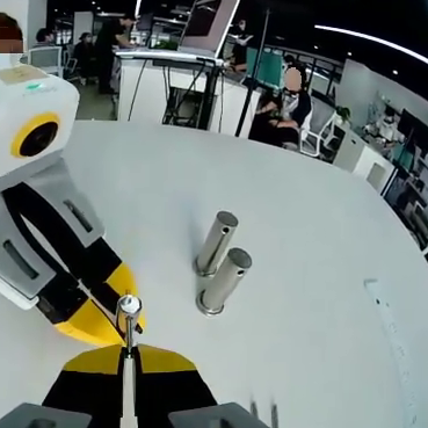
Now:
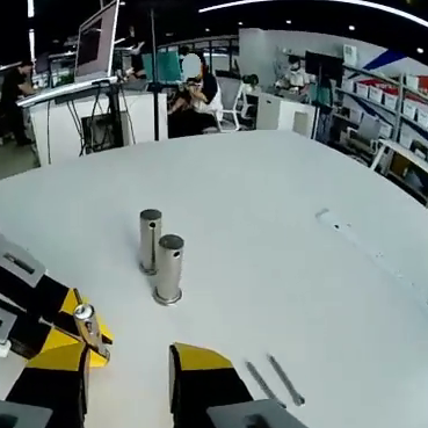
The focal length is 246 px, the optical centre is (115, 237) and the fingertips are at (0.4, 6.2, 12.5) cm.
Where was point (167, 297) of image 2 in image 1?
[209, 306]
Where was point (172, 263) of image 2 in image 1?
[231, 279]
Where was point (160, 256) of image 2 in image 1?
[223, 266]
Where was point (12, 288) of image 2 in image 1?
[61, 240]
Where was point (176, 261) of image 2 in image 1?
[236, 278]
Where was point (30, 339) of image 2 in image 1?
[61, 302]
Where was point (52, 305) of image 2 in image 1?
[98, 273]
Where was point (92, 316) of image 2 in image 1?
[137, 311]
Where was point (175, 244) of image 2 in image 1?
[243, 262]
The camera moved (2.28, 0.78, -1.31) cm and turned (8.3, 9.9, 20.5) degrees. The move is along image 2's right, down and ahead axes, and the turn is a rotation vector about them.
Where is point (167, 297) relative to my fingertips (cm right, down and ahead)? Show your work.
Match in image 1: (209, 306)
Lens distortion: too large to triangulate
Depth ~ 21.1 cm
Right of the camera ~ 4.6 cm
Down from the camera ~ 5.4 cm
Offset = (right, down, depth) - fingertips = (4.6, 5.4, 21.1) - (0.4, 6.2, 12.5) = (4.2, -0.8, 8.6) cm
Between the fingers? no
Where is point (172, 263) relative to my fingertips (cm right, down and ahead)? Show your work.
Match in image 1: (231, 279)
Lens distortion: too large to triangulate
Depth ~ 18.6 cm
Right of the camera = (x - centre x) * depth / focal length = (172 - 115) * 18.6 / 246 = 4.3 cm
Down from the camera = (y - centre y) * depth / focal length = (263 - 237) * 18.6 / 246 = 2.0 cm
Offset = (right, down, depth) - fingertips = (4.3, 2.0, 18.6) - (0.4, 6.2, 12.5) = (3.9, -4.2, 6.1) cm
Between the fingers? no
